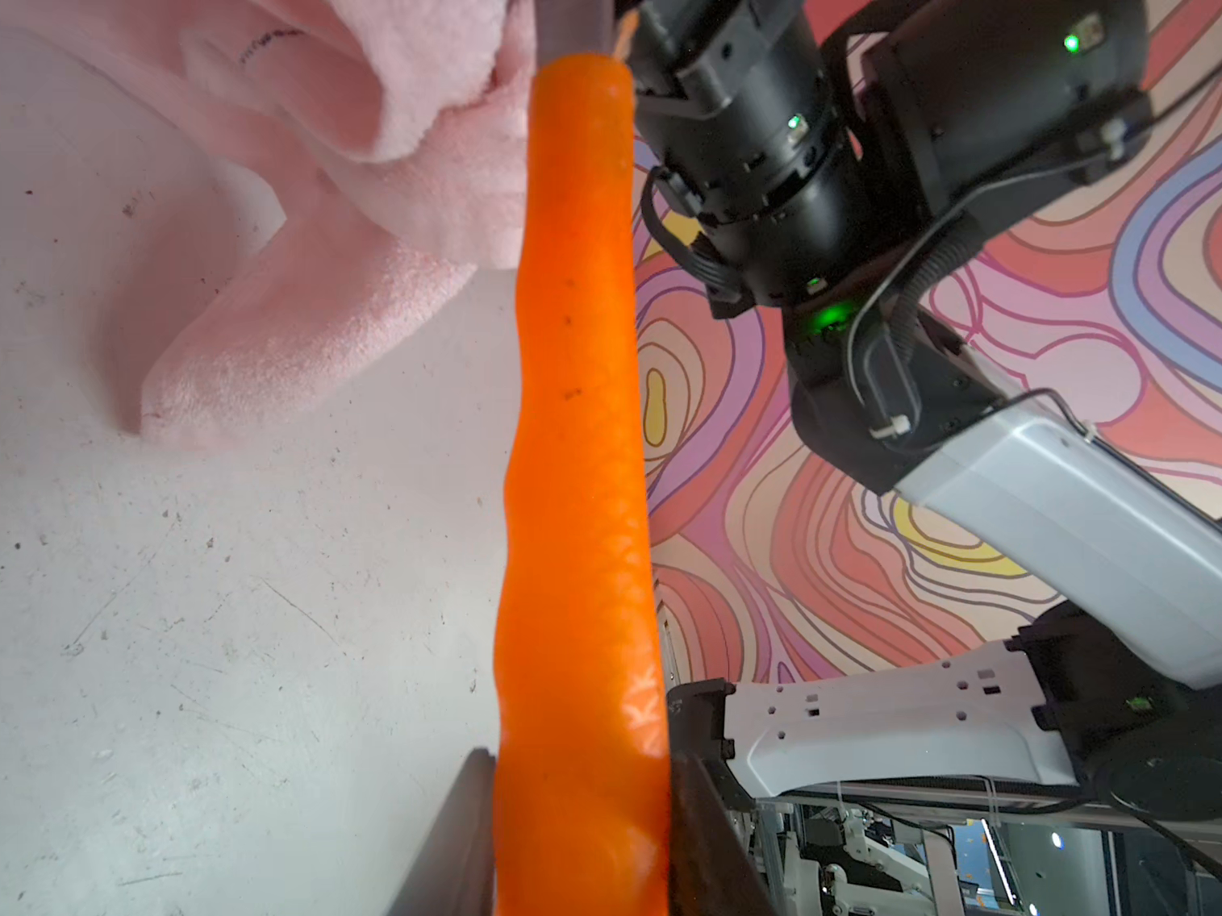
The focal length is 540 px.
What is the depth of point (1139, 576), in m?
0.23
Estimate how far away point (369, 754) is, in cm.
28.5
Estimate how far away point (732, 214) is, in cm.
19.5
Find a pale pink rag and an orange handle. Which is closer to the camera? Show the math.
Pale pink rag: at (426, 213), depth ~ 15.3 cm
Orange handle: at (581, 780), depth ~ 7.1 cm
Comparison: 7.1 < 15.3
Closer: orange handle
